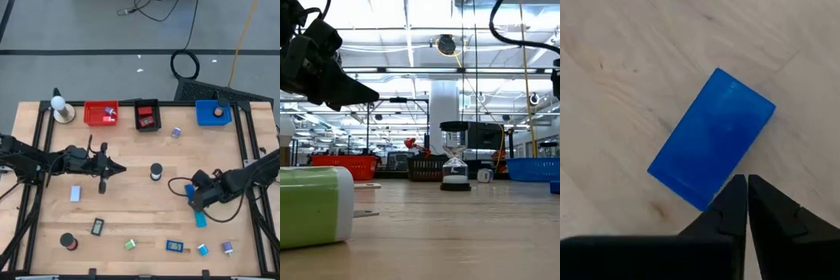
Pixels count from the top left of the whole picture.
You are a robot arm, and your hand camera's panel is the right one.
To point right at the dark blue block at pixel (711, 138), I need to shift 15 millimeters left and 16 millimeters up.
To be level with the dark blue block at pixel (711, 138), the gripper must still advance 15 millimeters.
